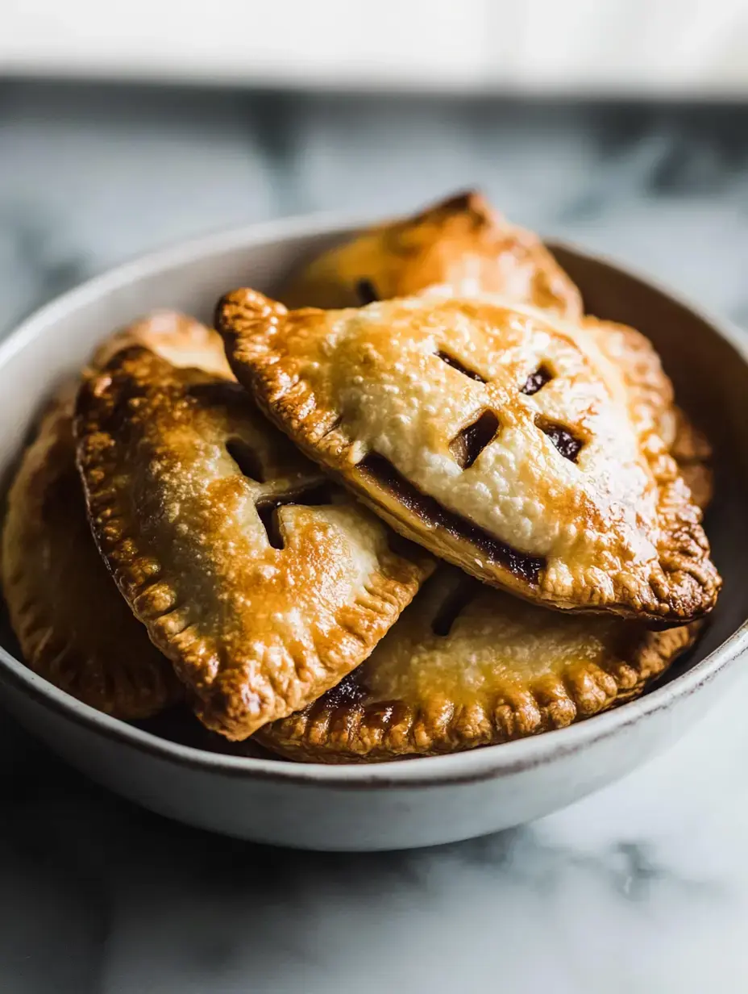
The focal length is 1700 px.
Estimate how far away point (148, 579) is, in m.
0.35
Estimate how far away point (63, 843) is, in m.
0.37
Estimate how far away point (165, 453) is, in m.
0.36
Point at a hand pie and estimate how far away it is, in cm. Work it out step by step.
Location: (487, 444)
Edge pixels: (225, 297), (717, 575)
Size in pixels = sqrt((717 - 225)^2 + (575 - 297)^2) = 565 px
Physical size: about 11.8 cm
Distance from the camera = focal length * physical size / size in pixels = 1700 * 11.8 / 565 = 35.5 cm
